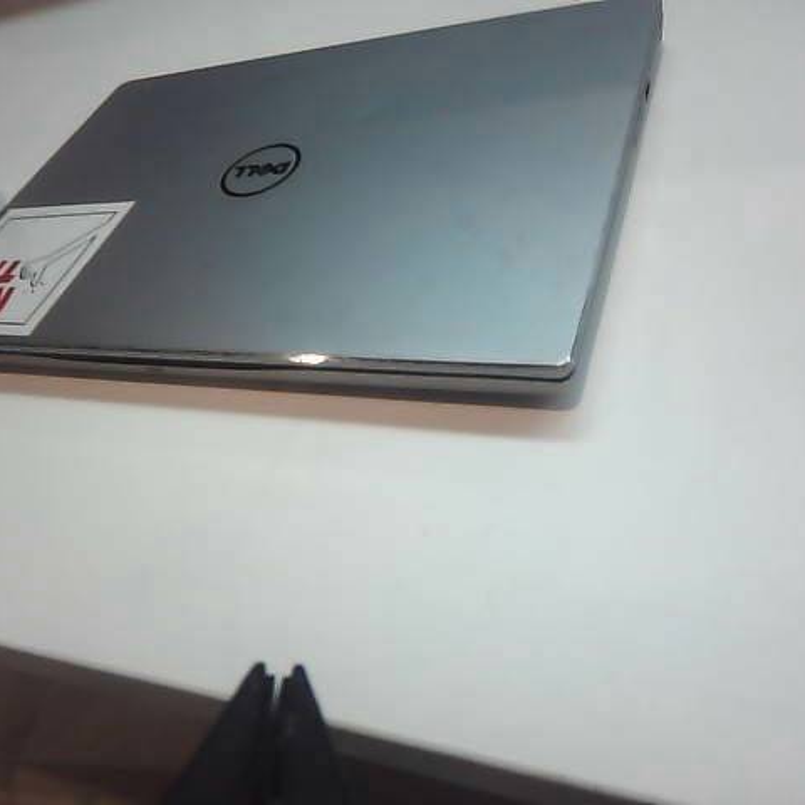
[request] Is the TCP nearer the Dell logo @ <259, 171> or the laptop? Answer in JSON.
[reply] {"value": "laptop"}
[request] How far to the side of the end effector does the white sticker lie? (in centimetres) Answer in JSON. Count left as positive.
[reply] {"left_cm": 16.1}
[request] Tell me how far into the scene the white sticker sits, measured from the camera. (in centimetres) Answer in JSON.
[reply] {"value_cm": 36.1}
